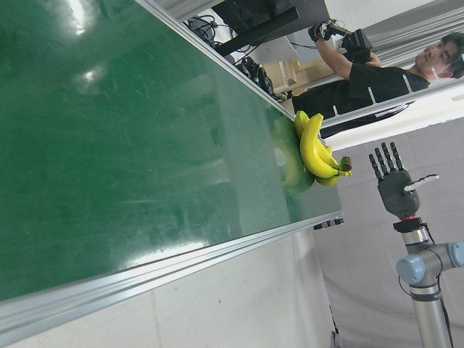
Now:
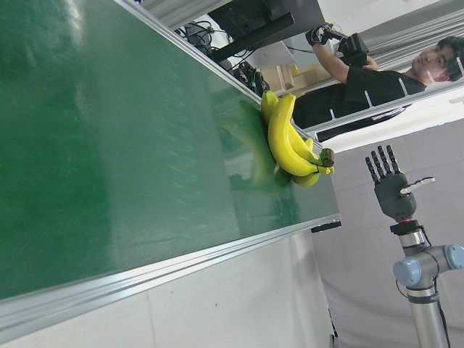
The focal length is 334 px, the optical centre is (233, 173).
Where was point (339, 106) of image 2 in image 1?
[342, 102]
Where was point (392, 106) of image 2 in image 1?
[395, 103]
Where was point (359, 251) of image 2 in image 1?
[361, 249]
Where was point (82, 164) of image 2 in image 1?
[93, 160]
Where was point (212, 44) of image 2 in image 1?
[216, 39]
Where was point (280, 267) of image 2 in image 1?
[283, 264]
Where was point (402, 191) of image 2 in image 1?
[405, 189]
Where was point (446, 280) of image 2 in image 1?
[449, 278]
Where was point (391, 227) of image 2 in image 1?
[394, 224]
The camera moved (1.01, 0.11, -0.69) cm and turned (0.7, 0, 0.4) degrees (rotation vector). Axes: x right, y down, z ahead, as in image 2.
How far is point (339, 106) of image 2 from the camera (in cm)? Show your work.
In image 1: (342, 102)
Lens distortion: small
Corrected for the turn = (342, 102) rotated by (-0.7, 0, -0.4) degrees = (341, 105)
Parallax in x = 341 - 339 = 2 px, too small to triangulate
Depth ≈ 170.5 cm
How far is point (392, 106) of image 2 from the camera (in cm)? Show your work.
In image 1: (395, 103)
Lens distortion: small
Corrected for the turn = (395, 103) rotated by (-0.7, 0, -0.4) degrees = (394, 106)
Parallax in x = 394 - 392 = 2 px, too small to triangulate
Depth ≈ 152.5 cm
